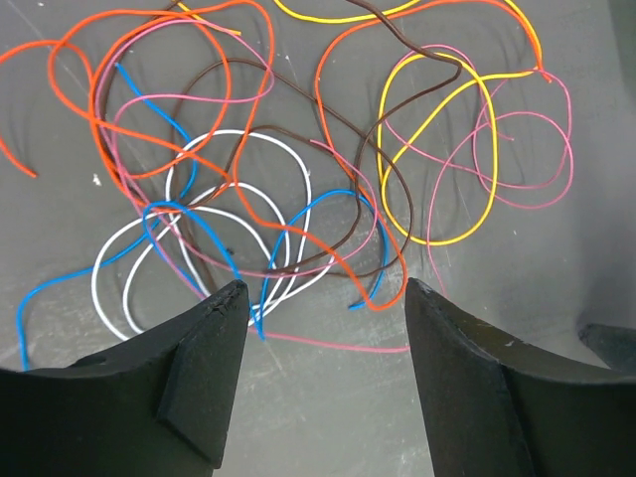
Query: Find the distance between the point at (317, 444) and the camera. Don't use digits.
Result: two hundred forty-two millimetres
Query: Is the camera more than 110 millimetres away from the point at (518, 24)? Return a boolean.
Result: true
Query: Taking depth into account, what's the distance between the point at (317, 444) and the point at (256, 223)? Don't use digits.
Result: one hundred forty-four millimetres
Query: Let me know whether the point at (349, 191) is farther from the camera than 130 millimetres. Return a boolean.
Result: true
